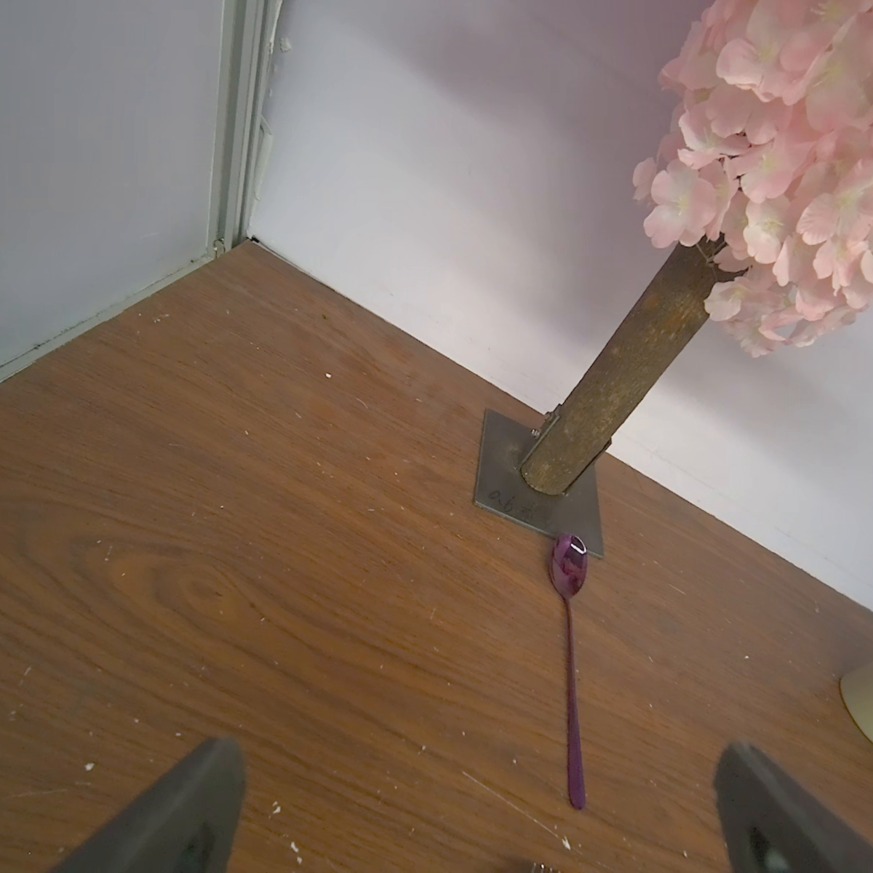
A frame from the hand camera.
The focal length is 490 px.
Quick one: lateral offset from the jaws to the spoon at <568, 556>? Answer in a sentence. The lateral shift required before the jaws line up with the spoon at <568, 556> is 8.9cm right.
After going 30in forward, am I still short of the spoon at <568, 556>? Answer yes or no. No.
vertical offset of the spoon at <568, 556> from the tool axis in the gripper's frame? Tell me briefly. It's 18.8cm down.
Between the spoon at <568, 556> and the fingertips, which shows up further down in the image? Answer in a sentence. In the image, the fingertips appear further down.
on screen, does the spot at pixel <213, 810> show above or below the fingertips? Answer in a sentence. The spot at pixel <213, 810> appears below the fingertips in the frame.
